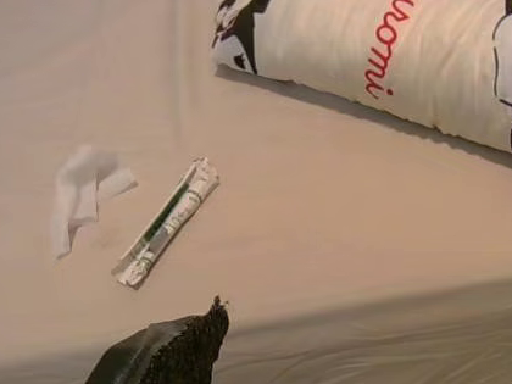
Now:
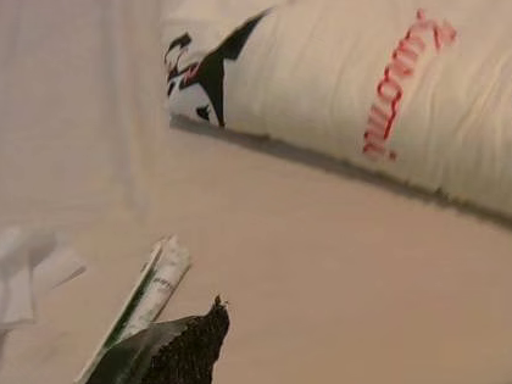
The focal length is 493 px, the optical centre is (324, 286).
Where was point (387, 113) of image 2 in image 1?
[383, 54]
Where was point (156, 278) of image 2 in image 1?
[189, 190]
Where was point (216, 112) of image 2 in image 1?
[249, 60]
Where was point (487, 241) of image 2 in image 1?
[470, 170]
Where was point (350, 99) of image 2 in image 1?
[354, 42]
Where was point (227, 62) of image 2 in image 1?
[256, 15]
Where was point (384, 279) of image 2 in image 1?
[374, 198]
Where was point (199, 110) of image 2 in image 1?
[236, 58]
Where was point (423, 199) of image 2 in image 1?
[421, 135]
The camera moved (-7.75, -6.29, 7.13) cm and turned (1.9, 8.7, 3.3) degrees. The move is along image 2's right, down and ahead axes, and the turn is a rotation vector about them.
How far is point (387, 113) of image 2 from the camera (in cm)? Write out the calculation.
In image 1: (383, 54)
Lens distortion: small
Without the rotation = (383, 54) rotated by (-1.9, -8.7, -3.3) degrees = (295, 74)
Disparity in x = 295 - 387 = -92 px
Pixels from centre = 295 - 324 = -29 px
Depth = (focal length × move right - pixels from centre × move ahead) / disparity = (493 × (-7.75) - (-29) × 7.13) / (-92) = (-3820.75 - (-206.77)) / (-92) = -3613.98 / (-92) = 39.3 cm
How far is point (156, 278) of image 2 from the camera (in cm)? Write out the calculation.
In image 1: (189, 190)
Lens distortion: small
Without the rotation = (189, 190) rotated by (-1.9, -8.7, -3.3) degrees = (100, 212)
Disparity in y = 212 - 278 = -66 px
Pixels from centre = 212 - 286 = -74 px
Depth = (focal length × move down - pixels from centre × move ahead) / disparity = (493 × (-6.29) - (-74) × 7.13) / (-66) = (-3100.97 - (-527.62)) / (-66) = -2573.35 / (-66) = 39.0 cm
